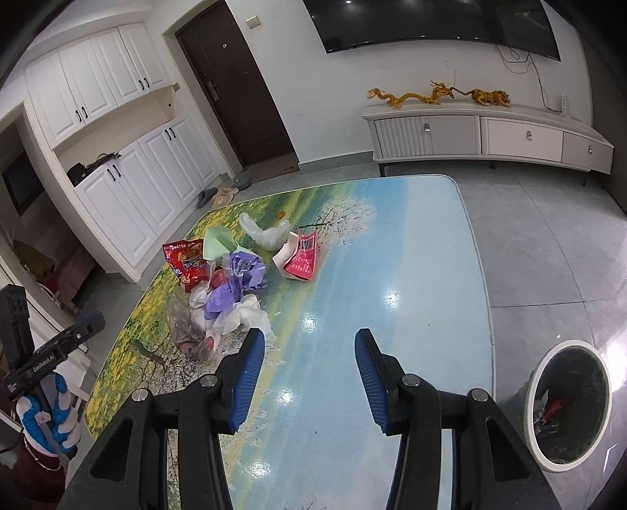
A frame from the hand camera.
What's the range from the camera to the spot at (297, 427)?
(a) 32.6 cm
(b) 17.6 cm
b
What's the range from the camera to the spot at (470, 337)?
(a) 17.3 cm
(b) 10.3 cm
a
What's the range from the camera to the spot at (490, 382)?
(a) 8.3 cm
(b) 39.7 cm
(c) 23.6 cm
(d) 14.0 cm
d
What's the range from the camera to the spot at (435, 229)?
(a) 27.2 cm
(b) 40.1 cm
a
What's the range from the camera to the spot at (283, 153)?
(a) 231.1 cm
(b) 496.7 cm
a
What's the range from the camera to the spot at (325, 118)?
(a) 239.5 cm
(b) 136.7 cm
b
